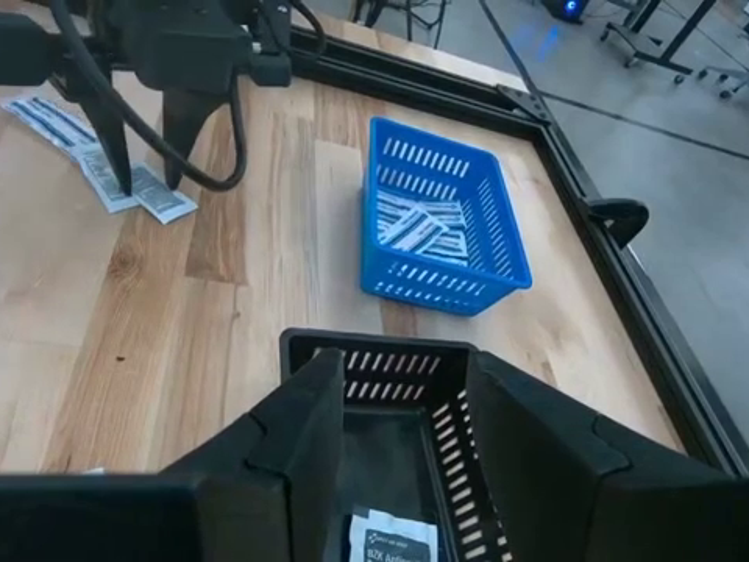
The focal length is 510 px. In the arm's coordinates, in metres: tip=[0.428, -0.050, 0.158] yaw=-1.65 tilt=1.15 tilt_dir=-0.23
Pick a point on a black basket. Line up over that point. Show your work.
Black basket: pixel (411, 475)
Spot straight below the gripper: below the picture
Gap right in the picture ≈ 0.076 m
Gap up in the picture ≈ 0.054 m
Picture right, in the arm's axes = (cos(yaw), sin(yaw)) = (cos(-1.65), sin(-1.65)) = (-0.079, -0.997)
Picture up, in the arm's axes = (-sin(yaw), cos(yaw)) = (0.997, -0.079)
Move = gap right × picture right + gap up × picture up = 0.076 × (-0.079, -0.997) + 0.054 × (0.997, -0.079) = (0.048, -0.080) m
Target = tip + move = (0.428, -0.050) + (0.048, -0.080) = (0.476, -0.130) m
Distance to move = √(0.048² + (-0.080)²) = 0.093 m
Lined up to begin with (within 0.02 m)? 0.093 ≥ 0.02, so no
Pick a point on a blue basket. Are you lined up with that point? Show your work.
Blue basket: pixel (428, 169)
Spot straight below the gripper: below the picture
Gap right in the picture ≈ 0.095 m
Gap up in the picture ≈ 0.308 m
Picture right, in the arm's axes = (cos(yaw), sin(yaw)) = (cos(-1.65), sin(-1.65)) = (-0.079, -0.997)
Picture up, in the arm's axes = (-sin(yaw), cos(yaw)) = (0.997, -0.079)
Move = gap right × picture right + gap up × picture up = 0.095 × (-0.079, -0.997) + 0.308 × (0.997, -0.079) = (0.300, -0.119) m
Target = tip + move = (0.428, -0.050) + (0.300, -0.119) = (0.728, -0.169) m
Distance to move = √(0.300² + (-0.119)²) = 0.323 m
Lined up (within 0.02 m)? 0.323 ≥ 0.02, so no
